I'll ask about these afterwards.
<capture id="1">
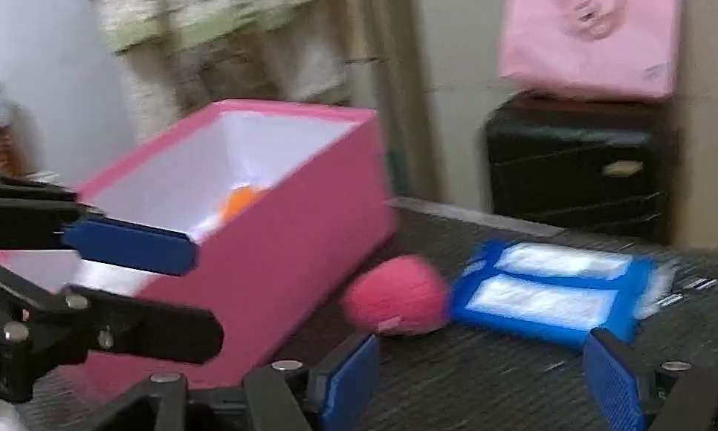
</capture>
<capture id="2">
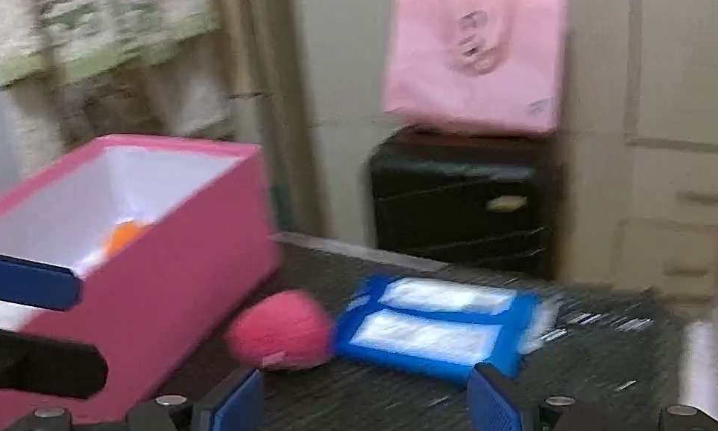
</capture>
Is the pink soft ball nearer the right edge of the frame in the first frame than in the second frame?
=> yes
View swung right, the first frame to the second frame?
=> yes
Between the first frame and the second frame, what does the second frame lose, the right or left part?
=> left
